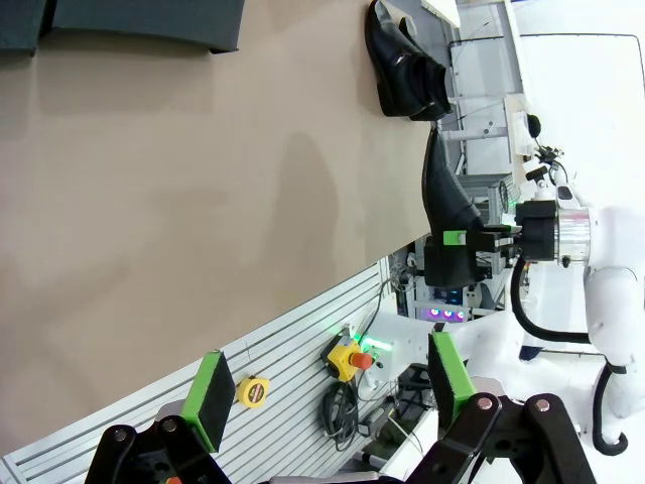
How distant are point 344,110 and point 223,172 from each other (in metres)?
0.291

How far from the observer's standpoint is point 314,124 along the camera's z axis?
22.28 inches

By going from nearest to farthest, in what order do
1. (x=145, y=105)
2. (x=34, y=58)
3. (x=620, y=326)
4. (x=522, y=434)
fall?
(x=522, y=434) → (x=34, y=58) → (x=145, y=105) → (x=620, y=326)

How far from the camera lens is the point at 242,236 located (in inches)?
18.43

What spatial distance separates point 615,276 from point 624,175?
333.5 cm

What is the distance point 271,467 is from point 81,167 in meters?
0.712

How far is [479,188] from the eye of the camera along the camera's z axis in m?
2.378

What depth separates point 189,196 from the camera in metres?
0.404

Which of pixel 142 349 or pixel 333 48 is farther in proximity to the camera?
pixel 333 48

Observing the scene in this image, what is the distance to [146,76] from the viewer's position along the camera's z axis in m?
0.343

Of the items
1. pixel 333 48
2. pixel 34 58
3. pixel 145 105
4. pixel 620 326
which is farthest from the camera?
pixel 333 48

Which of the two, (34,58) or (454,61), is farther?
(454,61)

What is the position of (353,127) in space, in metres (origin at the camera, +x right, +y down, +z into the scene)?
(0.053, -0.221, 0.650)

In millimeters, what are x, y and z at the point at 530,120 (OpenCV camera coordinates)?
(1402, -867, 2120)

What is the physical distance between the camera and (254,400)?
0.645 meters

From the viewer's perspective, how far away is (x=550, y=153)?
2.171 metres

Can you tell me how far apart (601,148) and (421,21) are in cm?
209.5

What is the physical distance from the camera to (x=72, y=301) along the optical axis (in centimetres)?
29.9

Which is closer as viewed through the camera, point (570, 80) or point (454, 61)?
point (570, 80)

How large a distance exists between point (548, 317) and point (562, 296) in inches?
8.99

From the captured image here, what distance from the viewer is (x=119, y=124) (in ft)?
1.071

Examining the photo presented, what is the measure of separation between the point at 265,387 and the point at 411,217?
50.3 cm

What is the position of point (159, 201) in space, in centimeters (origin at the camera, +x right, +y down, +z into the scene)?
(-18.0, -5.1, 37.4)
